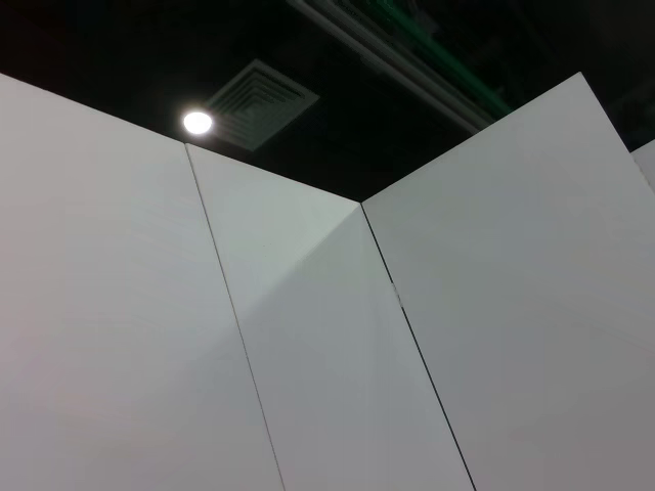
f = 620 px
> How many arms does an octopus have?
An octopus has eight arms.
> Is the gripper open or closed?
No gripper is visible in this photo, so I can't tell.
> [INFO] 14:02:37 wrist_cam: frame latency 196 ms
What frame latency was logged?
The logged frame latency was 196 ms.
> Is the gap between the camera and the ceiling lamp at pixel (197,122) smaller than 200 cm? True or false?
false
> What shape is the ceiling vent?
The ceiling vent is square.
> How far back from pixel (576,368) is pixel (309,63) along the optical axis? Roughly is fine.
Close to 236 cm.
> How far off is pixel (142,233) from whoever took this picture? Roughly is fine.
I'd say 61 cm.
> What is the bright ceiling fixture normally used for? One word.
Lighting
